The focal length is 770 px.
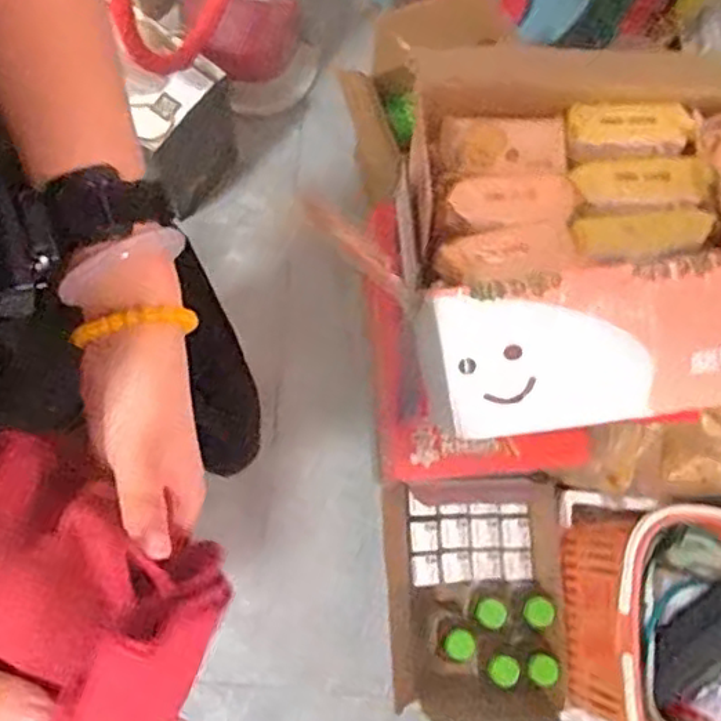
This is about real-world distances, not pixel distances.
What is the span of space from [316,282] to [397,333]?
15.82 inches

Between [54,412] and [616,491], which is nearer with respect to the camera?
[54,412]

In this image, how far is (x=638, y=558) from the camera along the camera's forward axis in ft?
3.657

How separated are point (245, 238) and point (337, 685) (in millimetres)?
809

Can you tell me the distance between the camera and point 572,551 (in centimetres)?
118.7

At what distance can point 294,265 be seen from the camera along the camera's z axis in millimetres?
1481

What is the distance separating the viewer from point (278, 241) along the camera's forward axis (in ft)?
4.868

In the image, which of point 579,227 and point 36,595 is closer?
point 36,595

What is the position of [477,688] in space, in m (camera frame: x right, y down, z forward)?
(0.169, 0.480, 1.204)

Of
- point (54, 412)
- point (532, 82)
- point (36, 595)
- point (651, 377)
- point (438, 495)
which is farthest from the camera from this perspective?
point (438, 495)

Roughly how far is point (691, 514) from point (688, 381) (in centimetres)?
54.2

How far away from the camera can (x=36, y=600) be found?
0.934ft

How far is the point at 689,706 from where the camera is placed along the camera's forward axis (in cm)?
110.7

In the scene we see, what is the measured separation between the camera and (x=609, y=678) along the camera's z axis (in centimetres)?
115.0

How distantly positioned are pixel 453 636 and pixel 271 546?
0.367m

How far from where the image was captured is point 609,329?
64.2cm

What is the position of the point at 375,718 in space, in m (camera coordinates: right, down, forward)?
(0.020, 0.578, 1.317)

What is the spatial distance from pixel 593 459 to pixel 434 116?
0.568 m

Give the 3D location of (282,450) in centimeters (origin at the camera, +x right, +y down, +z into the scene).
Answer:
(-14.3, 16.0, 140.1)

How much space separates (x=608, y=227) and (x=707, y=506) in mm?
603

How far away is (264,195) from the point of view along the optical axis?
1488 millimetres

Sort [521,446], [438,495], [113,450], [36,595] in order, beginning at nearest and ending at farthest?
[36,595], [113,450], [521,446], [438,495]

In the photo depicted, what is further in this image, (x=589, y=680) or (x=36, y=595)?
(x=589, y=680)
